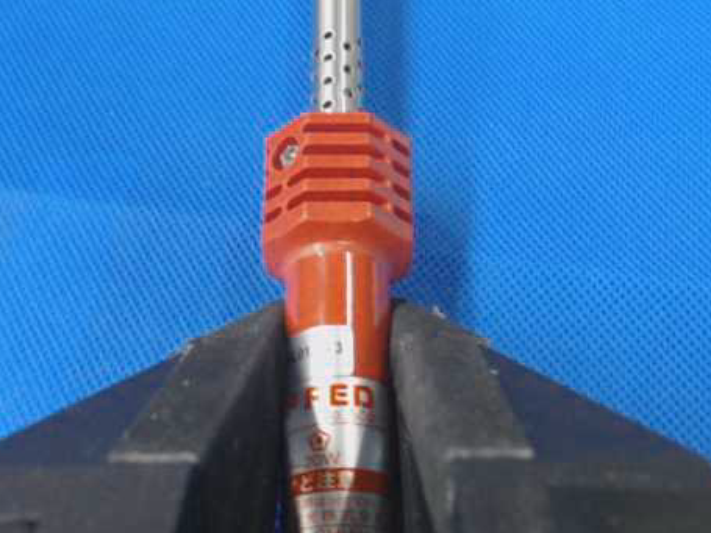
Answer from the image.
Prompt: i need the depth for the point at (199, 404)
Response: It's 3.9 in away.

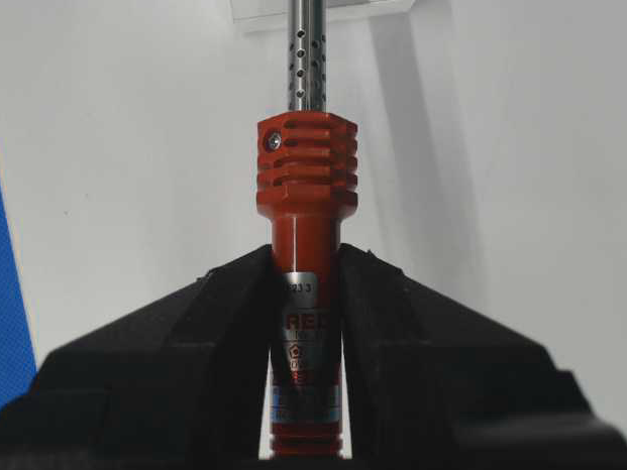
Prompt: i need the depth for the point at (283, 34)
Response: It's 8.4 in away.

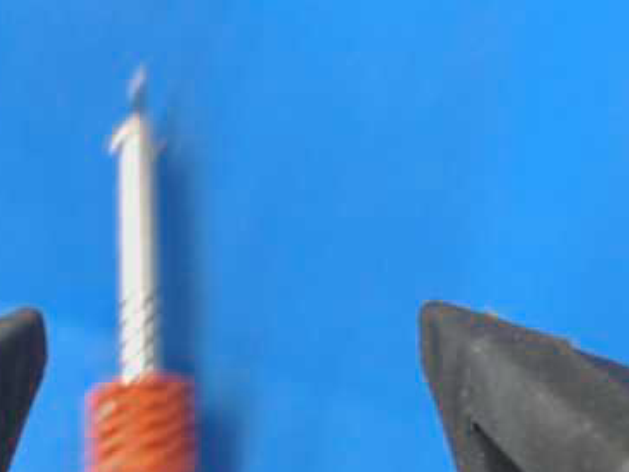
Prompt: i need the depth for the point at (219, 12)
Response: It's 12.7 in away.

